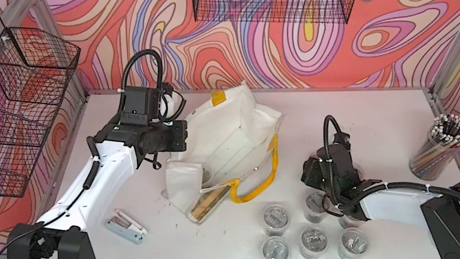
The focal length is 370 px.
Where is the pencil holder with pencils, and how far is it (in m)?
(432, 158), 0.953 m
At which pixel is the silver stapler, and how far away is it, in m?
(123, 226), 0.905 m
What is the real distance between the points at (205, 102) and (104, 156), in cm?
36.3
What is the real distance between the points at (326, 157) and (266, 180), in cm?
25.1
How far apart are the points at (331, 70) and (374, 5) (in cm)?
24.7
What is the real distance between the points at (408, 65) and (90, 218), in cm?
106.5
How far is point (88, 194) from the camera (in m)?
0.501
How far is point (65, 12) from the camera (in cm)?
102.3
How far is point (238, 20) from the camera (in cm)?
107.3
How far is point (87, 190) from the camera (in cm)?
50.5
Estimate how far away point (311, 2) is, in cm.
103.3
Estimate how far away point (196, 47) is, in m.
1.136
